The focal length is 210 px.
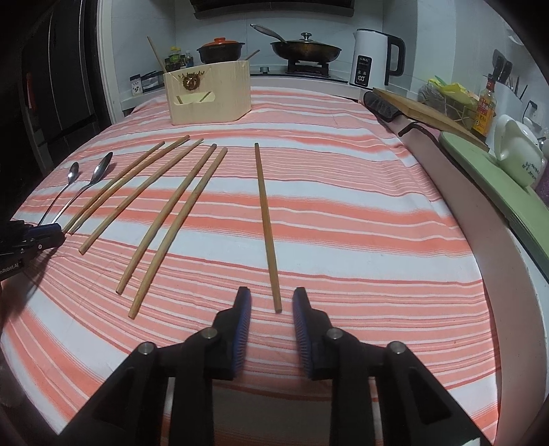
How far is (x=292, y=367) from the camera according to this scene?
96 millimetres

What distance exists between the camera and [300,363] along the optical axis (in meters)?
0.098

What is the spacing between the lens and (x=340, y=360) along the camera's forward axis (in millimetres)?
62

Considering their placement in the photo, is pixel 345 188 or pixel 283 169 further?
pixel 283 169

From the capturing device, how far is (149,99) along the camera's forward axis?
0.645m

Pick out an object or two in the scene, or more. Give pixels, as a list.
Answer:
- wok (305,50)
- kettle (372,58)
- red-lidded pot (221,50)
- cutting board (422,110)
- teapot (518,154)
- green tray (494,178)

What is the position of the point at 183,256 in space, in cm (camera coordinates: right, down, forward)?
(-6.5, 1.5, 14.8)

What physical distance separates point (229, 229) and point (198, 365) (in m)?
0.119

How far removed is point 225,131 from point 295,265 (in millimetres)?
285

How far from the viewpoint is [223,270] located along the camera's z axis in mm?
141

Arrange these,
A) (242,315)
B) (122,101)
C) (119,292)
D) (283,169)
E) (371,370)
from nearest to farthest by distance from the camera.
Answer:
(371,370) < (242,315) < (119,292) < (283,169) < (122,101)

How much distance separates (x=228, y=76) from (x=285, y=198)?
11.28 inches

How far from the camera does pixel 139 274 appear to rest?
0.443 ft

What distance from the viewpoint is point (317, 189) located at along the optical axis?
20.2cm

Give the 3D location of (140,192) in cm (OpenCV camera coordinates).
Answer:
(-15.0, -5.2, 20.6)

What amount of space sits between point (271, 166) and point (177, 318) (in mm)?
188

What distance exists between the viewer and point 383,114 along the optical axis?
13.93 inches
